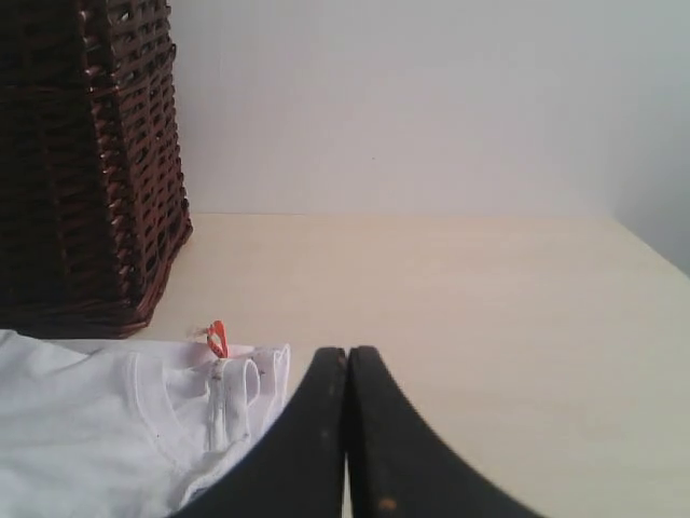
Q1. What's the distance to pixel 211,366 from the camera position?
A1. approximately 16.3 inches

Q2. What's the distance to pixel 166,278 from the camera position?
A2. approximately 20.4 inches

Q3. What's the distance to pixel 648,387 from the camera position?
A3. approximately 17.0 inches

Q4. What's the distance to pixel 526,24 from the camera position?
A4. approximately 24.2 inches

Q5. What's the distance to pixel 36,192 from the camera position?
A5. approximately 15.4 inches

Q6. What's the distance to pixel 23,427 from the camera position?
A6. approximately 13.3 inches

